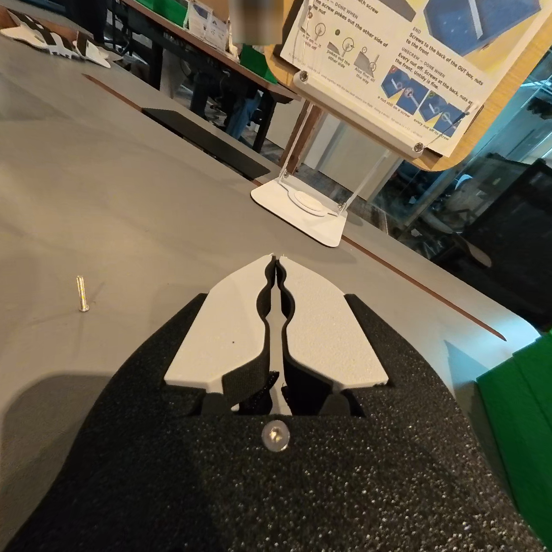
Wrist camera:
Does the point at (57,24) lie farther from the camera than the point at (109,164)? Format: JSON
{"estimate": true}
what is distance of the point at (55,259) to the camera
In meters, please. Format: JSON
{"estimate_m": 0.166}
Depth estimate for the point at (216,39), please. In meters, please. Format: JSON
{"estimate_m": 1.558}
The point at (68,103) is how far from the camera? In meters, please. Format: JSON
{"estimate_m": 0.333}
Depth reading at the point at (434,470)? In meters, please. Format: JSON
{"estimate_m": 0.043}
